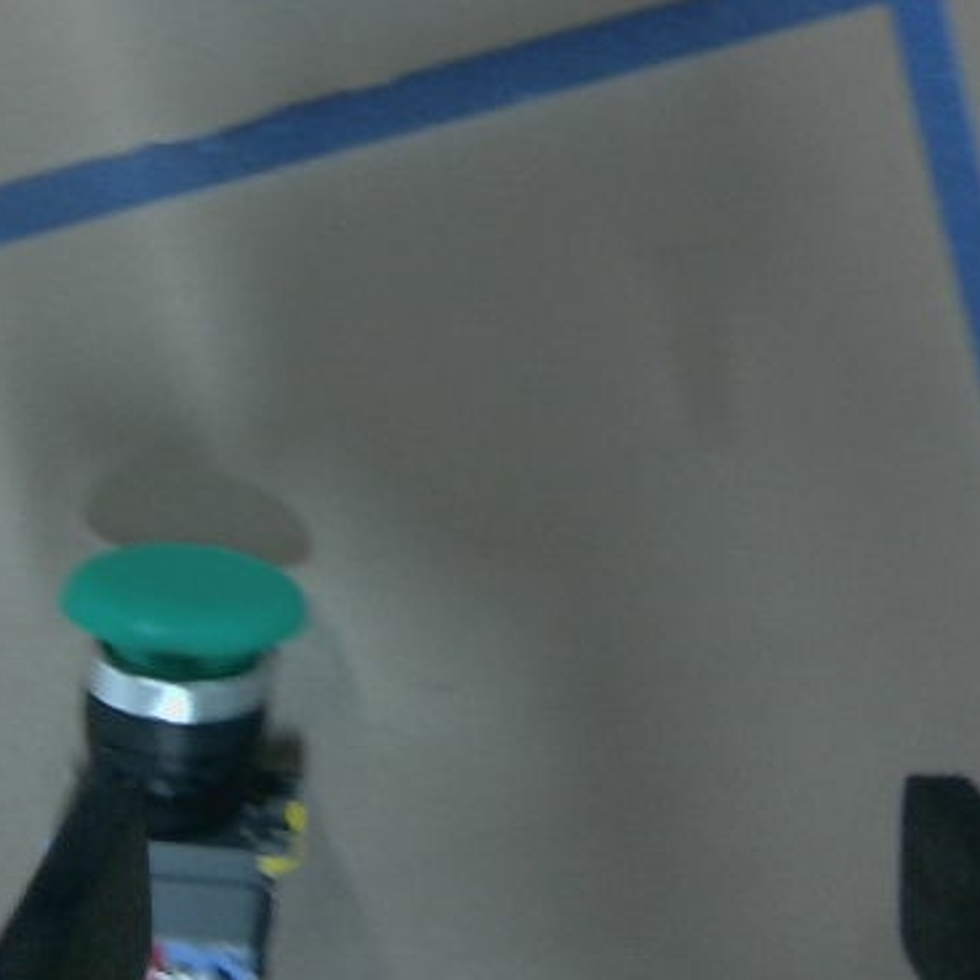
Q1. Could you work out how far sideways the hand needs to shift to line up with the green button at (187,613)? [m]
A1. Left: 0.047 m.

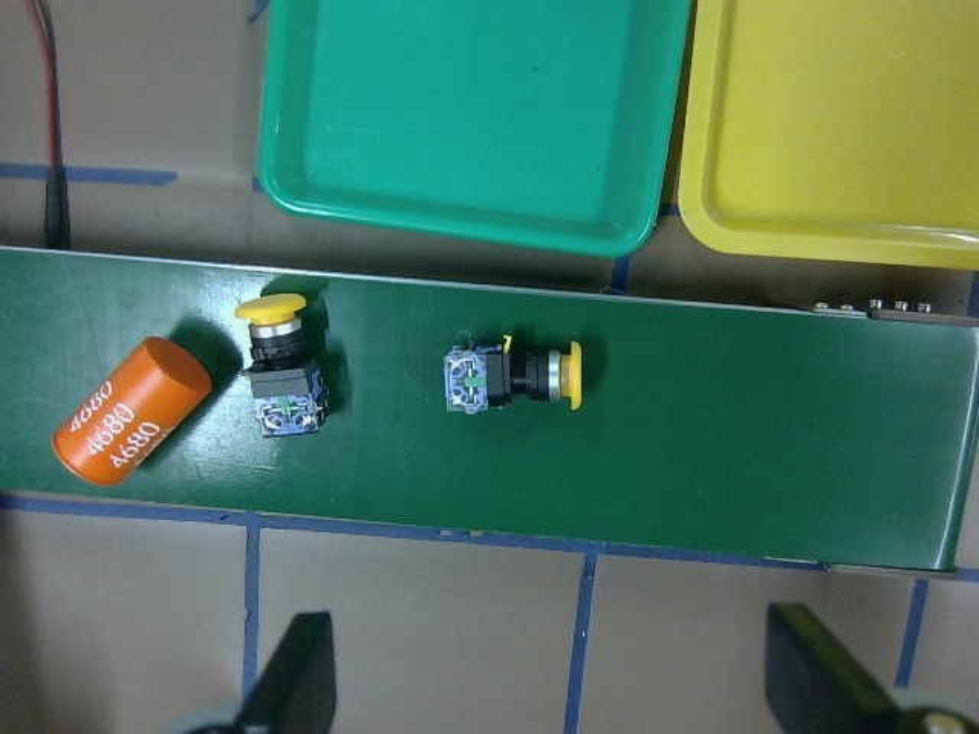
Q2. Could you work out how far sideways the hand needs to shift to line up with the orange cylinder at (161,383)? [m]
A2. Left: 0.196 m.

